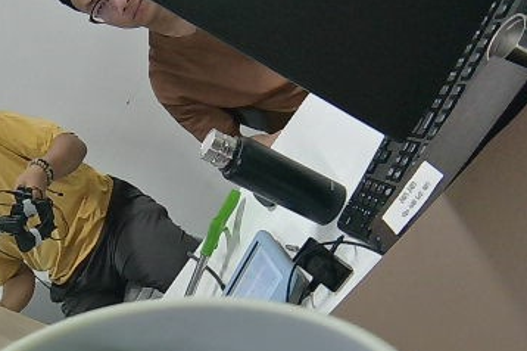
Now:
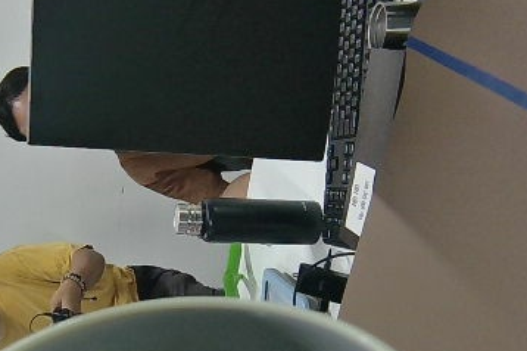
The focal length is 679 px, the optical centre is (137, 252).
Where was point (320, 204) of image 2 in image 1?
[348, 189]
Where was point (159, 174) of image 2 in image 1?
[182, 99]
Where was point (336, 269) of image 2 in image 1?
[340, 255]
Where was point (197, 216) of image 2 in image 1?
[230, 149]
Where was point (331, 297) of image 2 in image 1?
[325, 280]
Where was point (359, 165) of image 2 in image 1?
[425, 165]
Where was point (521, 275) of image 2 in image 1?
out of view
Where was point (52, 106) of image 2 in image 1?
out of view
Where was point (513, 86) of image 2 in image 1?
out of view
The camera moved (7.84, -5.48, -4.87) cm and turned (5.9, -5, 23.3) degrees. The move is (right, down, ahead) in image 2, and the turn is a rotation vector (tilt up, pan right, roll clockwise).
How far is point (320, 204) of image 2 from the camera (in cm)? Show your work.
In image 1: (348, 189)
Lens distortion: small
Without the rotation = (348, 189) rotated by (-5.9, 5, -23.3) degrees = (381, 165)
Parallax in x = 381 - 320 = 61 px
Pixels from centre = 381 - 137 = 244 px
Depth = (focal length · move right - pixels from centre · move ahead) / parallax = (679 · 7.84 - 244 · (-4.87)) / 61 = (5323.36 - (-1188.28)) / 61 = 6511.64 / 61 = 106.7 cm
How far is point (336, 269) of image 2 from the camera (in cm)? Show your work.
In image 1: (340, 255)
Lens distortion: small
Without the rotation = (340, 255) rotated by (-5.9, 5, -23.3) degrees = (403, 229)
Parallax in x = 403 - 336 = 67 px
Pixels from centre = 403 - 137 = 266 px
Depth = (focal length · move right - pixels from centre · move ahead) / parallax = (679 · 7.84 - 266 · (-4.87)) / 67 = (5323.36 - (-1295.42)) / 67 = 6618.78 / 67 = 98.8 cm
